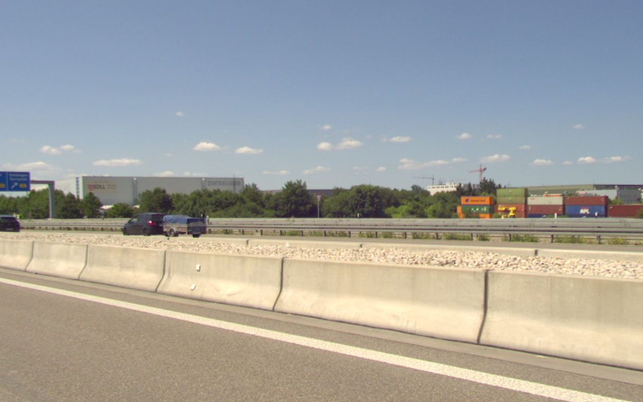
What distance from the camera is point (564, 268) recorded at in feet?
21.5

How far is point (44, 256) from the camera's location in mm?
15242

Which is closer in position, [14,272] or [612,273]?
[612,273]

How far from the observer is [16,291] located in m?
11.6

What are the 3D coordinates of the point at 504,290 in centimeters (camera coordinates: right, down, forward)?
(204, 96, 612)

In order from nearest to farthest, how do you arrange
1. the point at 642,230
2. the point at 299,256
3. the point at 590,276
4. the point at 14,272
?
the point at 590,276, the point at 299,256, the point at 14,272, the point at 642,230

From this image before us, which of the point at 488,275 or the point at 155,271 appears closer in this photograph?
the point at 488,275

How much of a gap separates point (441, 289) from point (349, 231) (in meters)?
25.6

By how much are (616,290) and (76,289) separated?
10024mm

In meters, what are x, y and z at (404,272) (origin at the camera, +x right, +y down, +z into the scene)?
(1.06, 0.89, 7.09)

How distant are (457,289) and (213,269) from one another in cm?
491

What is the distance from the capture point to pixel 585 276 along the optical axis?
18.1 feet

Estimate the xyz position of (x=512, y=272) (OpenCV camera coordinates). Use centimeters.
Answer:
(211, 77, 609)

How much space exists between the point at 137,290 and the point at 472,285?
291 inches

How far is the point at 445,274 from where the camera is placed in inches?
262

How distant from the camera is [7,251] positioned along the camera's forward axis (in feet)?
57.0

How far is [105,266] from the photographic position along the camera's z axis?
1281cm

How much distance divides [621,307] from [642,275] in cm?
71

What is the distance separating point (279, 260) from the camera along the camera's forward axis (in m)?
8.76

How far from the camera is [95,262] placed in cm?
1318

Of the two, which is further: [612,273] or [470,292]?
[470,292]

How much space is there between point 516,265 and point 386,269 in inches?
65.2

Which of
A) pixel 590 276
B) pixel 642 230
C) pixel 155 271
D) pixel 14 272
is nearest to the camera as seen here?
pixel 590 276
